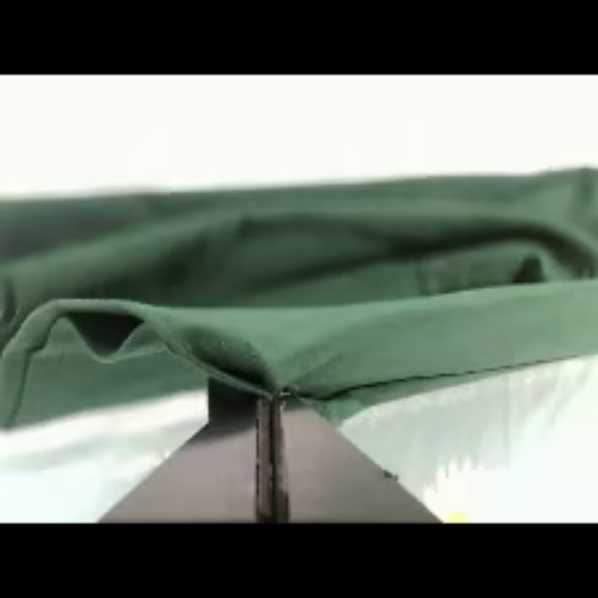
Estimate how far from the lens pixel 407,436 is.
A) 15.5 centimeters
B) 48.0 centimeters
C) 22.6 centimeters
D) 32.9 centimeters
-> B
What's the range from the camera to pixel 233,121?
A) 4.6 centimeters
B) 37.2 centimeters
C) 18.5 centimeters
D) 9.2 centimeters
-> B
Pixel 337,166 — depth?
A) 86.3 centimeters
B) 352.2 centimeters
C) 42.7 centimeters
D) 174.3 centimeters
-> C
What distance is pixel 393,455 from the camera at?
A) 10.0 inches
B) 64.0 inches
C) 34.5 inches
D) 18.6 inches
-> D
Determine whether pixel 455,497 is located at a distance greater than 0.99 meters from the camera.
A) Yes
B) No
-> B
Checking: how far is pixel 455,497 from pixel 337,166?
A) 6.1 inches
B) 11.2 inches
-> B
